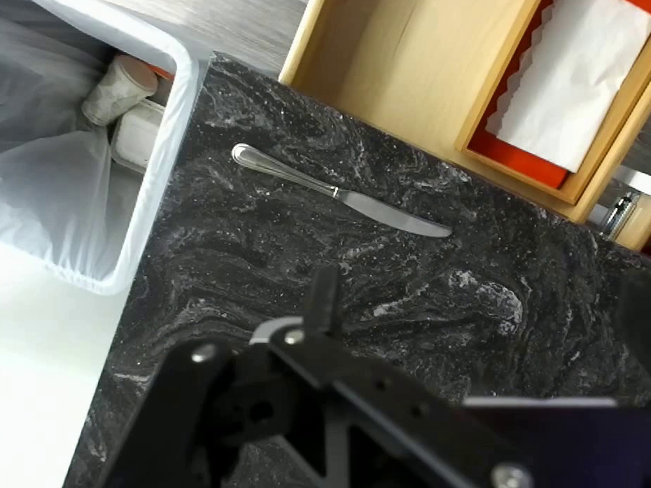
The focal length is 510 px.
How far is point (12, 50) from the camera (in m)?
0.79
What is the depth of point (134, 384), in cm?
58.6
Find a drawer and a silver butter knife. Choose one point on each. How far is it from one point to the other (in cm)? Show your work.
Drawer: pixel (402, 51), depth: about 62.2 cm
Silver butter knife: pixel (250, 156), depth: about 50.4 cm
Offset in the image plane: about 21.1 cm
Depth offset = 62.2 - 50.4 = 11.8 cm
Total distance = sqrt(offset in the image plane^2 + depth offset^2) = sqrt(21.1^2 + 11.8^2) = 24.2 cm
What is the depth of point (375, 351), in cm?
56.7
